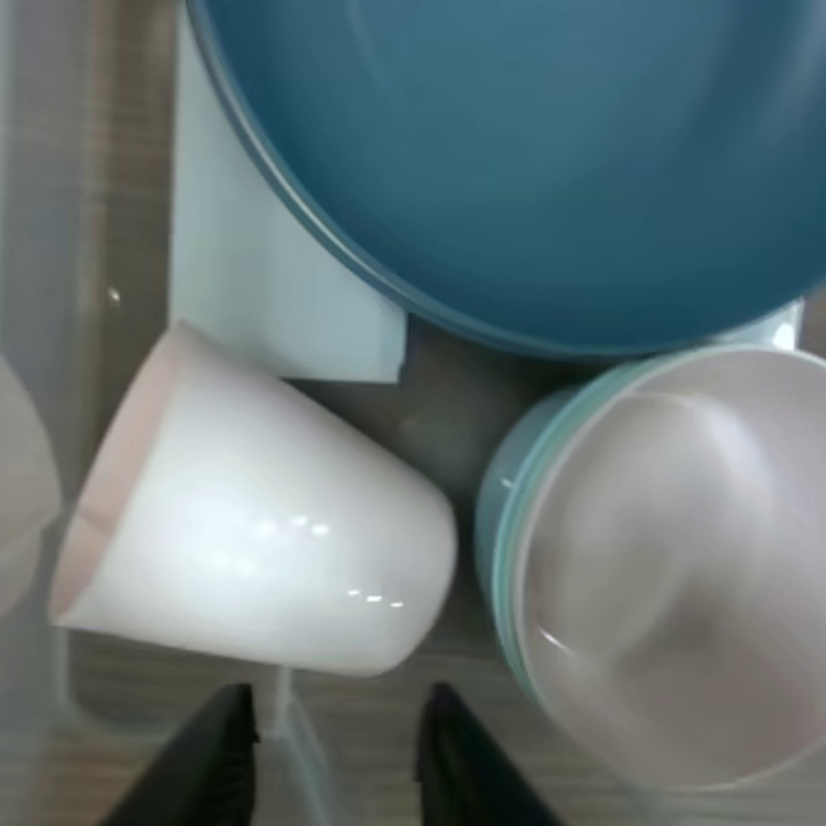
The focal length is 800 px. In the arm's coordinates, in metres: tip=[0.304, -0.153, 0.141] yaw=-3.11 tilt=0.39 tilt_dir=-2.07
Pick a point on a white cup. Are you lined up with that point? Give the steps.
White cup: pixel (257, 551)
Going straight down, the gripper lands at: (261, 548)
Offset right in the image ≈ -0.001 m
Offset up in the image ≈ -0.001 m
Image right, in the arm's axes = (cos(yaw), sin(yaw)) = (cos(-3.11), sin(-3.11)) = (-1.000, -0.032)
Image up, in the arm's axes = (-sin(yaw), cos(yaw)) = (0.032, -1.000)
Move = offset right · image right + offset up · image up = -0.001 · (-1.000, -0.032) + (-0.001) · (0.032, -1.000) = (0.001, 0.001) m
Target = tip + move = (0.304, -0.153) + (0.001, 0.001) = (0.305, -0.152) m
Distance to move = √(0.001² + 0.001²) = 0.001 m
Lined up (within 0.02 m)? 0.001 < 0.02, so yes
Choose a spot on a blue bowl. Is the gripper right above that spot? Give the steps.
Blue bowl: pixel (595, 169)
Going straight down, the gripper lands at: (261, 548)
Offset right in the image ≈ 0.101 m
Offset up in the image ≈ 0.096 m
Image right, in the arm's axes = (cos(yaw), sin(yaw)) = (cos(-3.11), sin(-3.11)) = (-1.000, -0.032)
Image up, in the arm's axes = (-sin(yaw), cos(yaw)) = (0.032, -1.000)
Move = offset right · image right + offset up · image up = 0.101 · (-1.000, -0.032) + 0.096 · (0.032, -1.000) = (-0.098, -0.099) m
Target = tip + move = (0.304, -0.153) + (-0.098, -0.099) = (0.206, -0.252) m
Distance to move = √((-0.098)² + (-0.099)²) = 0.139 m
Lined up (within 0.02 m)? 0.139 ≥ 0.02, so no
